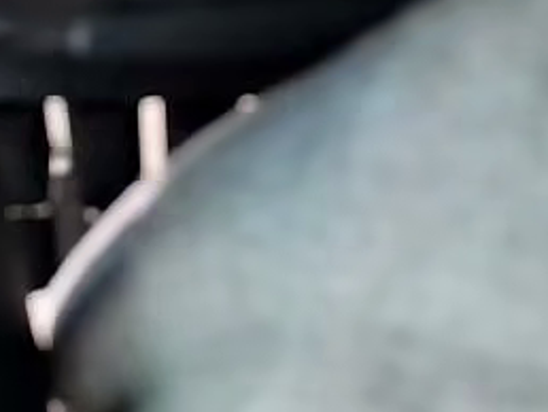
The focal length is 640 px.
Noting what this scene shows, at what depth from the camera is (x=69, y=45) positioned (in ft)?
0.19

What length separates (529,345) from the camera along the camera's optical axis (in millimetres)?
57

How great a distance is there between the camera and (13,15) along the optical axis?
0.179 ft

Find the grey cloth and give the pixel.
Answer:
(491, 385)

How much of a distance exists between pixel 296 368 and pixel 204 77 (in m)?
0.03

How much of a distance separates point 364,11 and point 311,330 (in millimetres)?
29

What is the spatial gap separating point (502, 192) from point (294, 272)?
0.02 meters

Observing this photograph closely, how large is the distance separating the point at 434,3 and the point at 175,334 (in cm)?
3.7

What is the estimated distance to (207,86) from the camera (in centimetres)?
6.2

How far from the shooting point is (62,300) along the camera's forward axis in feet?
0.22

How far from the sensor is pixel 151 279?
60 mm

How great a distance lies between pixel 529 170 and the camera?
56mm

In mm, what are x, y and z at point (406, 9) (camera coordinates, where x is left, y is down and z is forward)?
(-11, -17, 58)

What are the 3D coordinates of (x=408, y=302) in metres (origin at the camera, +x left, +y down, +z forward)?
(-0.012, 0.009, 0.058)

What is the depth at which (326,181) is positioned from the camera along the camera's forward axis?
5.7 centimetres
